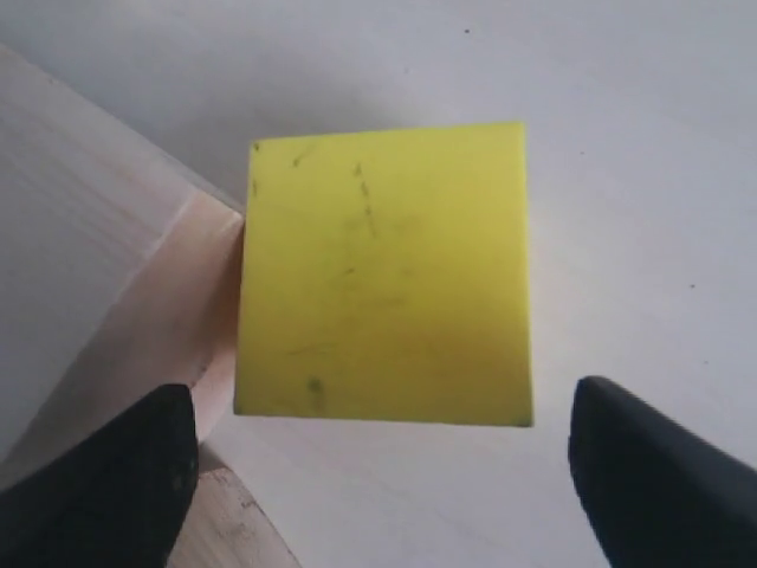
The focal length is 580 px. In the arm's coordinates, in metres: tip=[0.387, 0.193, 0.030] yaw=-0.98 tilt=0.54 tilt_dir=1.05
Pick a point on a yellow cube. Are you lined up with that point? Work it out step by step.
Yellow cube: pixel (385, 272)
Where the gripper would land: (384, 424)
Error right in the image ≈ 0.001 m
Error up in the image ≈ 0.031 m
Image right, in the arm's axes = (cos(yaw), sin(yaw)) = (cos(-0.98), sin(-0.98)) = (0.557, -0.830)
Image up, in the arm's axes = (-sin(yaw), cos(yaw)) = (0.830, 0.557)
Move = error right * image right + error up * image up = 0.001 * (0.557, -0.830) + 0.031 * (0.830, 0.557) = (0.026, 0.016) m
Target = tip + move = (0.387, 0.193) + (0.026, 0.016) = (0.413, 0.209) m
Length of the move = sqrt(0.026^2 + 0.016^2) = 0.031 m
Lined up (within 0.02 m)? 0.031 >= 0.02, so no
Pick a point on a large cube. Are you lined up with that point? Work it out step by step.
Large cube: pixel (83, 237)
Where the gripper would land: (384, 424)
Error right in the image ≈ -0.055 m
Error up in the image ≈ 0.035 m
Image right, in the arm's axes = (cos(yaw), sin(yaw)) = (cos(-0.98), sin(-0.98)) = (0.557, -0.830)
Image up, in the arm's axes = (-sin(yaw), cos(yaw)) = (0.830, 0.557)
Move = error right * image right + error up * image up = -0.055 * (0.557, -0.830) + 0.035 * (0.830, 0.557) = (-0.002, 0.065) m
Target = tip + move = (0.387, 0.193) + (-0.002, 0.065) = (0.385, 0.258) m
Length of the move = sqrt((-0.002)^2 + 0.065^2) = 0.065 m
Lined up (within 0.02 m)? 0.065 >= 0.02, so no
